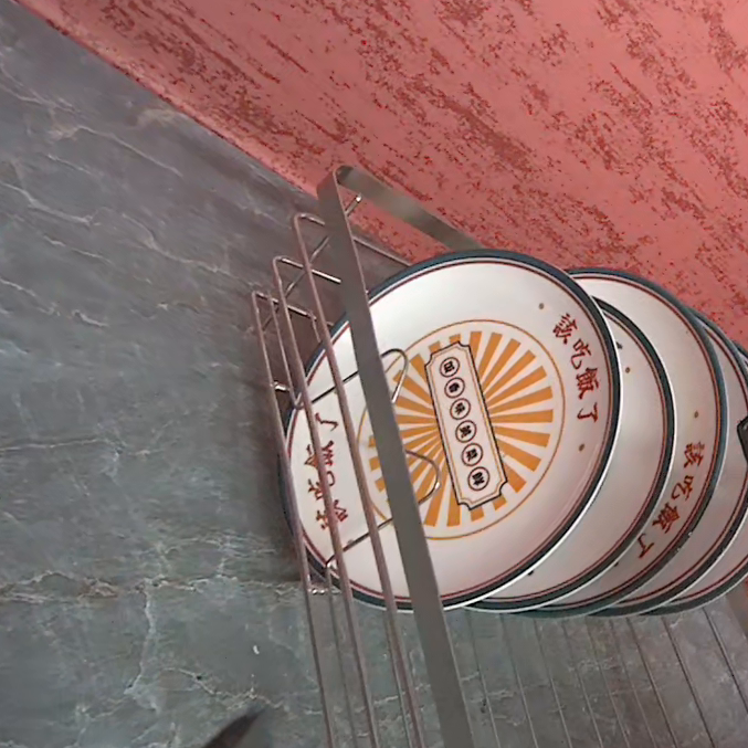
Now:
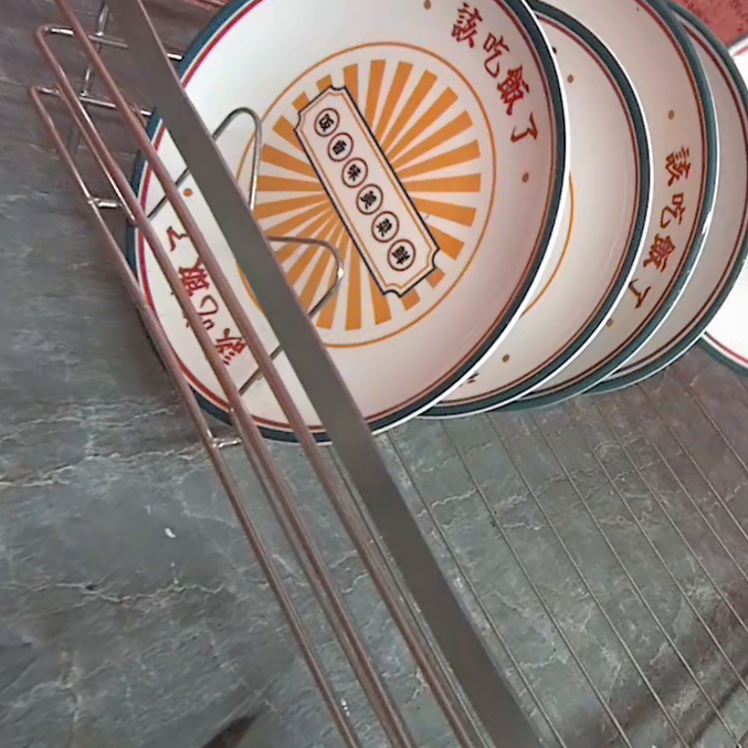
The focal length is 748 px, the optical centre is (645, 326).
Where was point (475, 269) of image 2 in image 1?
[530, 503]
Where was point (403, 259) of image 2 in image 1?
[479, 482]
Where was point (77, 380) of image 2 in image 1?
[224, 513]
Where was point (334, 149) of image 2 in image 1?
[449, 388]
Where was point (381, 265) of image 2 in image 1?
[462, 482]
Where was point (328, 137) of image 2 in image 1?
[447, 378]
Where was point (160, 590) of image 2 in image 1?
[240, 694]
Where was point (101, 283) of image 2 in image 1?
[253, 440]
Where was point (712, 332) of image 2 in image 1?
[696, 589]
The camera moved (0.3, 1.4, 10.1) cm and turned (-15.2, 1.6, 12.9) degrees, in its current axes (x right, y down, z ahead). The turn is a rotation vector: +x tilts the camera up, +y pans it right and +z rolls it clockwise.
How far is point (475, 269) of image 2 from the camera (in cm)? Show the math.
In image 1: (530, 503)
Lens distortion: small, but non-square pixels can throw off triangulation
Depth: about 26.4 cm
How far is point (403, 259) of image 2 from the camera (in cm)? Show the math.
In image 1: (479, 482)
Lens distortion: small, but non-square pixels can throw off triangulation
Depth: about 27.3 cm
